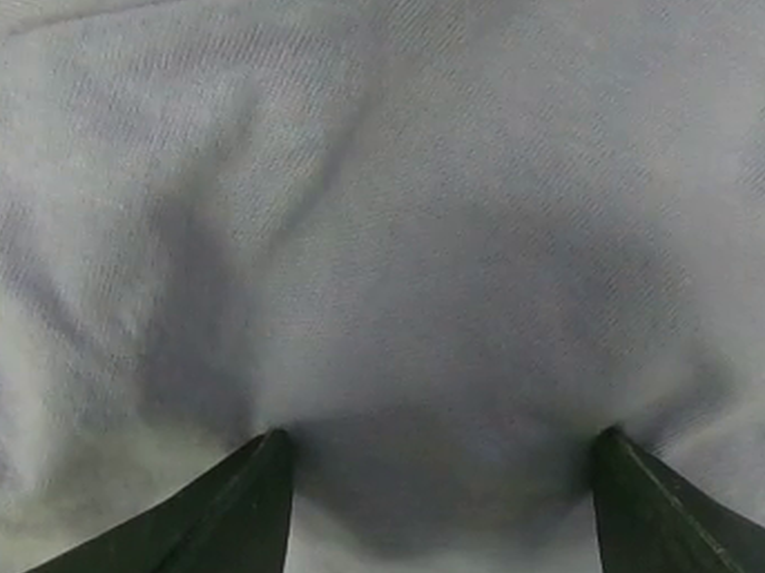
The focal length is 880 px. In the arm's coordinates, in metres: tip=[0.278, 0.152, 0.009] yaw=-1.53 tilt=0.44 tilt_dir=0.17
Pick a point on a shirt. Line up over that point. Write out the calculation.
Shirt: pixel (453, 137)
Spot straight below the gripper: (440, 455)
Gap right in the picture ≈ 0.002 m
Gap up in the picture ≈ 0.055 m
Picture right, in the arm's axes = (cos(yaw), sin(yaw)) = (cos(-1.53), sin(-1.53)) = (0.041, -0.999)
Picture up, in the arm's axes = (-sin(yaw), cos(yaw)) = (0.999, 0.041)
Move = gap right × picture right + gap up × picture up = 0.002 × (0.041, -0.999) + 0.055 × (0.999, 0.041) = (0.055, 0.000) m
Goal = tip + move = (0.278, 0.152) + (0.055, 0.000) = (0.333, 0.152) m
Distance to move = √(0.055² + 0.000²) = 0.055 m
Already lined up (within 0.02 m)? 0.055 ≥ 0.02, so no
